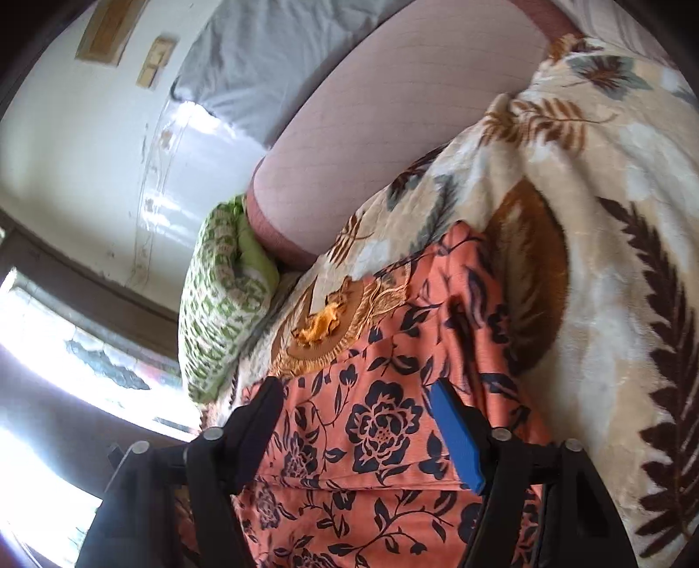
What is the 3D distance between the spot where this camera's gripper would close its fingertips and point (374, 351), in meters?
0.101

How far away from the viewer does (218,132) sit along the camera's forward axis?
0.564m

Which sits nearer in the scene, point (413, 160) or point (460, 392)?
point (460, 392)

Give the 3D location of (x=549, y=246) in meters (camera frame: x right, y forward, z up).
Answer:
(0.135, 0.146, 0.043)

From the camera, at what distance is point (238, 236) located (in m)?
0.606

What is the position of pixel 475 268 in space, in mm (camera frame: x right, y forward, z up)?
(79, 161, 26)

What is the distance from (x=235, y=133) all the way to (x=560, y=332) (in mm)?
805

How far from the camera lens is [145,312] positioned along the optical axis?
1022mm

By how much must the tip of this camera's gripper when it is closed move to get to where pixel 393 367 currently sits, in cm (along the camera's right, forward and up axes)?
(3.0, 7.8, -1.0)

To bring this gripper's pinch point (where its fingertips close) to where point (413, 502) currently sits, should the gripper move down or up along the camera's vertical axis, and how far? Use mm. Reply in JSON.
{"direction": "down", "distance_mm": 103}

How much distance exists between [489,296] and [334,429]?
6.99 inches

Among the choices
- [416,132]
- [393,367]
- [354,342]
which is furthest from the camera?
[416,132]

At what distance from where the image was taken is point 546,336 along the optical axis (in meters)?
0.134

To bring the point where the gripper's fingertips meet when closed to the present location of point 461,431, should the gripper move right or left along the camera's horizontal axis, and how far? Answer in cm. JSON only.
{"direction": "right", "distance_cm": 3.4}

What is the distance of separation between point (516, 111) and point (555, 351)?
268 mm

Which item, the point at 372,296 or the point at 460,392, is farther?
the point at 372,296

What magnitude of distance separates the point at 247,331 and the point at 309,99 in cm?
48.9

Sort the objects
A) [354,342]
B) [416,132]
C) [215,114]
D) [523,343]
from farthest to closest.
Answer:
1. [215,114]
2. [416,132]
3. [354,342]
4. [523,343]

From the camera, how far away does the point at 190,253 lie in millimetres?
938

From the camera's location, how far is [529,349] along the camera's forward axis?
14.1cm

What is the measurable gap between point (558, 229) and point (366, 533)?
0.274m

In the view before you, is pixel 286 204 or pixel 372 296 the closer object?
pixel 372 296

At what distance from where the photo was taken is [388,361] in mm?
213

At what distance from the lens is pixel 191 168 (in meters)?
0.648

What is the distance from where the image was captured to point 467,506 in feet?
0.400

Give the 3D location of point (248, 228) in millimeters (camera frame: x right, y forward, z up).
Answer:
(-261, 605, 197)

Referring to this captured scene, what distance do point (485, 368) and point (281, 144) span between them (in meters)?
0.513
